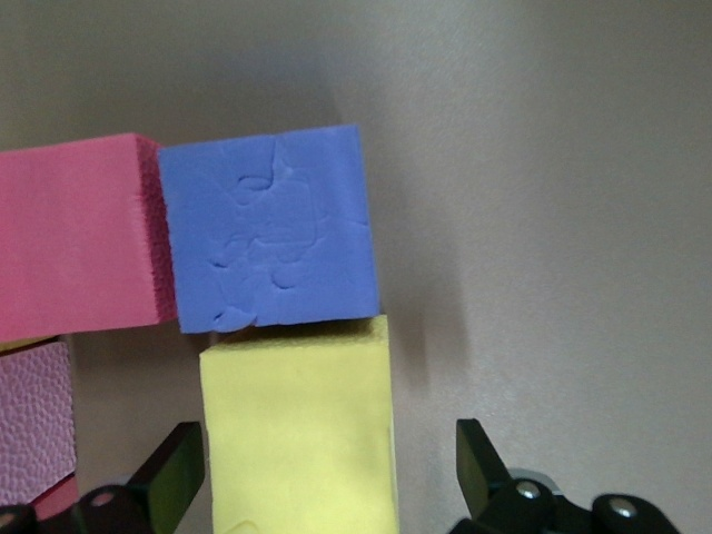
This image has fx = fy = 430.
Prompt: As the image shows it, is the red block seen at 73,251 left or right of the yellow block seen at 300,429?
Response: left

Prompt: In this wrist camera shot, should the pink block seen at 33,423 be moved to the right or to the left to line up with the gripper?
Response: right

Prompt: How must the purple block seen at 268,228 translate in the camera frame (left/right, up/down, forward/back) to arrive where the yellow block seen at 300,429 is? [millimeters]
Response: 10 right, then 63 down, then 2 forward

